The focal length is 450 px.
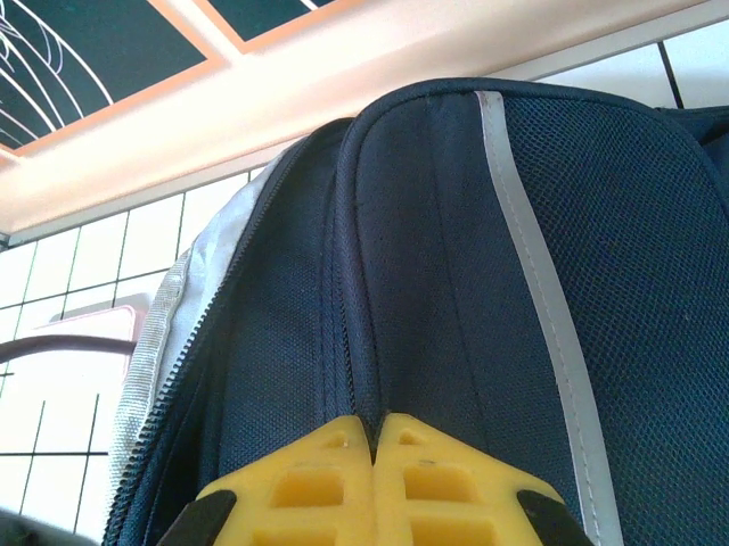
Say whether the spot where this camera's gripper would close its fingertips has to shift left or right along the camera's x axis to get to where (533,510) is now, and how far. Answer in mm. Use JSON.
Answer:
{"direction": "right", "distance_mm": 20}

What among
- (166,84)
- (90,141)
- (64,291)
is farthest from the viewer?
(64,291)

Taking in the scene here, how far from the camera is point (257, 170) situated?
0.499 meters

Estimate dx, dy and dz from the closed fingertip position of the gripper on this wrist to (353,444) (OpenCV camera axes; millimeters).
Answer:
(-4, -6, -15)

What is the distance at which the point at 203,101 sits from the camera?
45.3 centimetres

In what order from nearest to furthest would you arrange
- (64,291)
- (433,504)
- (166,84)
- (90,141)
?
(433,504)
(166,84)
(90,141)
(64,291)

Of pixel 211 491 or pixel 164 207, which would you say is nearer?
pixel 211 491

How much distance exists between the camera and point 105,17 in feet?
1.215

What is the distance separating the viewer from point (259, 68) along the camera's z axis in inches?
16.37

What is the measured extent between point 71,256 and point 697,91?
71.6 centimetres

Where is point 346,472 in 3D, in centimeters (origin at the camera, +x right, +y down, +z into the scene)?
(-0.3, 3.0, 6.9)

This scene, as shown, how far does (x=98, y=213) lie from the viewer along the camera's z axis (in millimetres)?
613

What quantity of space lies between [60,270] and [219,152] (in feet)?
0.988

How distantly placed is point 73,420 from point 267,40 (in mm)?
466

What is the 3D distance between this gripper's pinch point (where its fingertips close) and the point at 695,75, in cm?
38.2

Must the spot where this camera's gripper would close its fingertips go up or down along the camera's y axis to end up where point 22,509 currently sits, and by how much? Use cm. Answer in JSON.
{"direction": "down", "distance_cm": 22.9}

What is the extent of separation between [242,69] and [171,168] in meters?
0.187

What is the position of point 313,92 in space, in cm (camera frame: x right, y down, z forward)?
(-4.9, -18.2, 43.9)

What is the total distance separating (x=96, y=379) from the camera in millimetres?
518

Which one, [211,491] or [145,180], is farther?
[145,180]

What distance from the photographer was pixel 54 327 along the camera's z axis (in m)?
0.577

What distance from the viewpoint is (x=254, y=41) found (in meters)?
0.391

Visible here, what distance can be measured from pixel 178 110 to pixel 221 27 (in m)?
0.118

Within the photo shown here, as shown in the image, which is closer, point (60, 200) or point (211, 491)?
point (211, 491)

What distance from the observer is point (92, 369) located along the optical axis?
1.724ft

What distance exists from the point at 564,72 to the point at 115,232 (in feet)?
1.800

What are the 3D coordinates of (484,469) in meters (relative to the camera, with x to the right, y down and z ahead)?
(0.018, 0.029, 0.068)
